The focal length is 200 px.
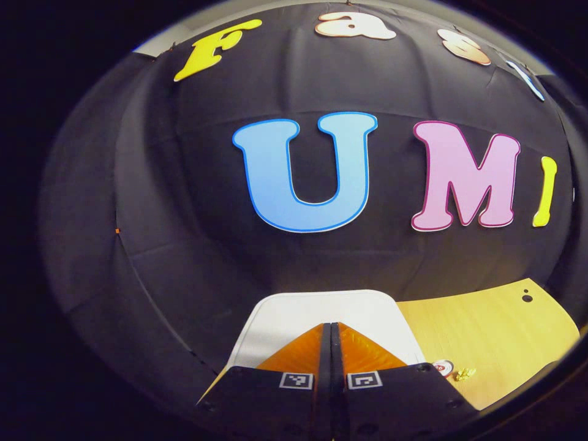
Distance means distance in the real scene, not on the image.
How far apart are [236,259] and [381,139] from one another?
0.548 meters

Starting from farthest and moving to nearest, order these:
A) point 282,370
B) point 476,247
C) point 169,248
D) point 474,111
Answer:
1. point 169,248
2. point 476,247
3. point 474,111
4. point 282,370

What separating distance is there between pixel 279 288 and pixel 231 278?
0.170 meters

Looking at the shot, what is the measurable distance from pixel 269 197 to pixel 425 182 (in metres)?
0.373

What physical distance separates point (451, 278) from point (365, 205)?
41.9cm

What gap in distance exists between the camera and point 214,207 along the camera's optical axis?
52.2cm

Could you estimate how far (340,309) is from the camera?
239 millimetres

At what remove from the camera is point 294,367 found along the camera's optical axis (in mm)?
72

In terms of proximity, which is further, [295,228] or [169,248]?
[169,248]

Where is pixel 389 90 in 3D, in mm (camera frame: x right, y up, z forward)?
(198, 343, 315)

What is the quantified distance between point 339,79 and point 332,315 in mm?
523

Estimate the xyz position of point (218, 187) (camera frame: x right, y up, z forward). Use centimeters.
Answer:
(-20.4, 9.8, 49.0)

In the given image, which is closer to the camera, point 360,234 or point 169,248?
point 360,234

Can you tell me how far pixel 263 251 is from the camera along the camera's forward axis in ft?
1.795

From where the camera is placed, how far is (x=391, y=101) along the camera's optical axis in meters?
0.325

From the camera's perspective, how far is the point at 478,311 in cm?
36.3

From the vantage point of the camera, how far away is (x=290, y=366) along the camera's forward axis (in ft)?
0.240

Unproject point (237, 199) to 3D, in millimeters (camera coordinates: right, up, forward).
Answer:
(-148, 60, 492)

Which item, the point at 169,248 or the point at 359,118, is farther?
the point at 169,248

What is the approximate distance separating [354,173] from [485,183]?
13.95 inches

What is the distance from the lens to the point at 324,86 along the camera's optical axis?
1.130 feet

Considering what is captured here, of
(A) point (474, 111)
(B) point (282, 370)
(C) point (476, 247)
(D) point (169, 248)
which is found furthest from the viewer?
(D) point (169, 248)

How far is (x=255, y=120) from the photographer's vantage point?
1.309ft
